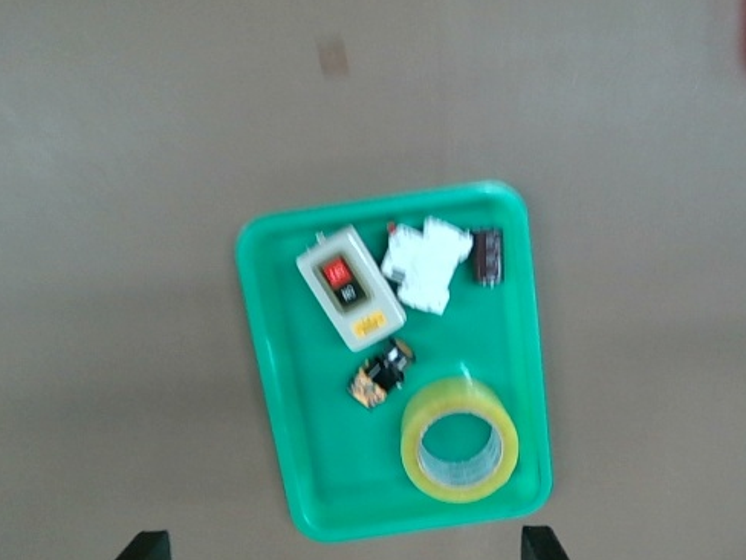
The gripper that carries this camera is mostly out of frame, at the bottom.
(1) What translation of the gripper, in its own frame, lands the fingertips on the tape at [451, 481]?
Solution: right by 7.3 cm / down by 13.4 cm / forward by 40.2 cm
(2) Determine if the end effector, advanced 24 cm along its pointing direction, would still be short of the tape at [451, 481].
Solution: yes
